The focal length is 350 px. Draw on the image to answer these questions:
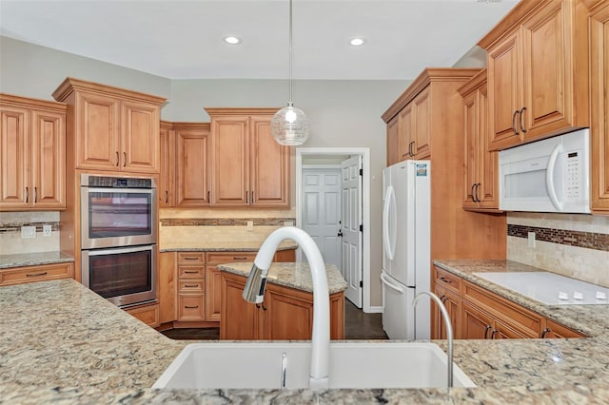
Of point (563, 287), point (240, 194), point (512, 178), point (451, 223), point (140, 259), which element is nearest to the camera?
point (563, 287)

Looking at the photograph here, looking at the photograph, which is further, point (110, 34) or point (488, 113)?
point (110, 34)

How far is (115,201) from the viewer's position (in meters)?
3.30

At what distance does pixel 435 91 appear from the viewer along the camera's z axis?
2900mm

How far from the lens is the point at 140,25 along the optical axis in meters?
3.11

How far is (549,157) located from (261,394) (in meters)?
2.07

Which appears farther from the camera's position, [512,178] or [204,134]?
[204,134]

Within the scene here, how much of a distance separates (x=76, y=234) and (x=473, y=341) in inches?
128

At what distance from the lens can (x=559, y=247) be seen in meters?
2.34

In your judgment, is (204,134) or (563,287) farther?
(204,134)

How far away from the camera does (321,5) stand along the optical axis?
111 inches

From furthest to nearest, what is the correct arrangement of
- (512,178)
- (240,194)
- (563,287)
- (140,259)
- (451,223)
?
(240,194)
(140,259)
(451,223)
(512,178)
(563,287)

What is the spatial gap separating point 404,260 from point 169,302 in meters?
2.54

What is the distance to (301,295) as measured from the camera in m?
2.09

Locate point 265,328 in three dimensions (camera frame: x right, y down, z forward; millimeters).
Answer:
(-263, 839, 2312)

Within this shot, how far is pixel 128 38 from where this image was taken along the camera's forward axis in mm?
3367

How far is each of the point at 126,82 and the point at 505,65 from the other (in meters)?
3.89

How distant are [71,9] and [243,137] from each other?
1.92 m

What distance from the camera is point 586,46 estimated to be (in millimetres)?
1674

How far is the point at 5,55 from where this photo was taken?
331 centimetres

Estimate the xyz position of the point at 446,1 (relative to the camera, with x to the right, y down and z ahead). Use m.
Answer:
(1.12, -1.59, 2.74)

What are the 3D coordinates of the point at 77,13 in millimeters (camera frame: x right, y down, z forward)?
(-1915, -1594, 2932)

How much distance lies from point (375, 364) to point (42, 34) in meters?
4.04
